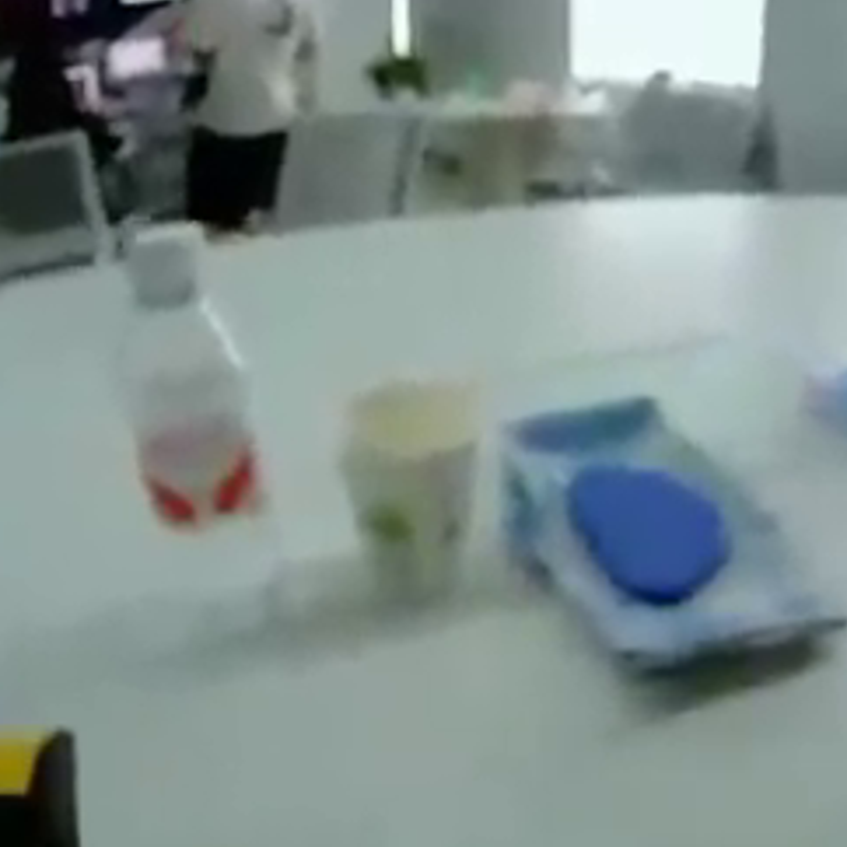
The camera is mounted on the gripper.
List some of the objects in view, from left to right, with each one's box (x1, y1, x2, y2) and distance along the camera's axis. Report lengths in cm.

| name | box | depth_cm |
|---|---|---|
| clear plastic bottle | [119, 224, 276, 592] | 25.7 |
| office chair | [276, 112, 420, 231] | 156.8 |
| paper cup | [340, 382, 480, 598] | 29.6 |
| green potted plant | [368, 52, 430, 102] | 332.1 |
| blue oval object | [567, 466, 732, 606] | 36.0 |
| office chair | [620, 74, 774, 192] | 256.7 |

